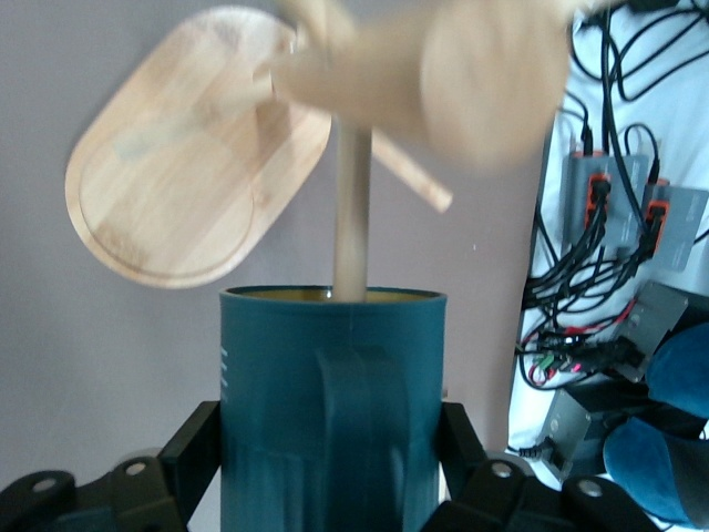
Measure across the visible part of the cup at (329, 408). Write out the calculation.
True span ≈ 6.5 cm
Edge pixels: (222, 408), (440, 408)
Span in the image = 440 - 222 = 218 px
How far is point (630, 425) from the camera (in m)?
0.532
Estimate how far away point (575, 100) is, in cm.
40.0
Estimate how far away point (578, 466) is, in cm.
55.9
